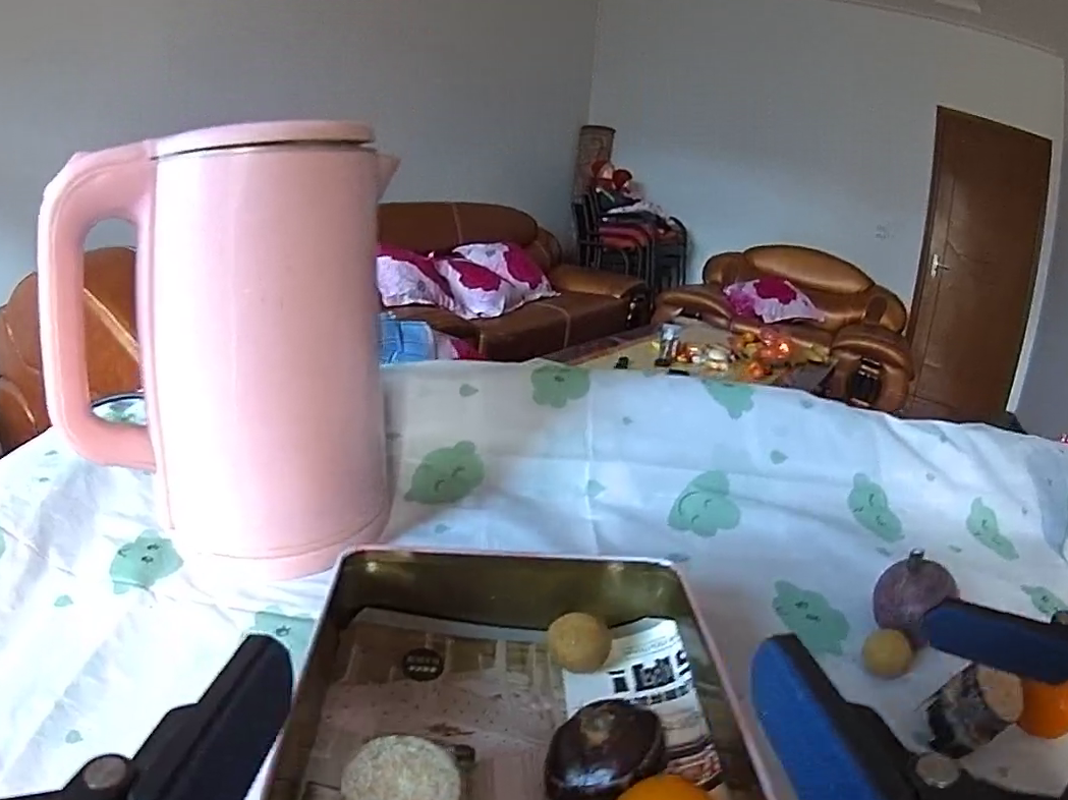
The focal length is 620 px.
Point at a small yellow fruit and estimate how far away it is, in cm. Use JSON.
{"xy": [580, 641], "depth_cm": 25.7}
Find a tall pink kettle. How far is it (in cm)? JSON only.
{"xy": [253, 346], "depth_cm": 26.7}
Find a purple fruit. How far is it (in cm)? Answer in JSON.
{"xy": [911, 597], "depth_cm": 27.5}
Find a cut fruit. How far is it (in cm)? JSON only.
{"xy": [400, 799], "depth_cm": 16.4}
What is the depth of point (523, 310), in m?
2.842
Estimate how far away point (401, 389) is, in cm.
45.0
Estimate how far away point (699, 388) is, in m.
0.466
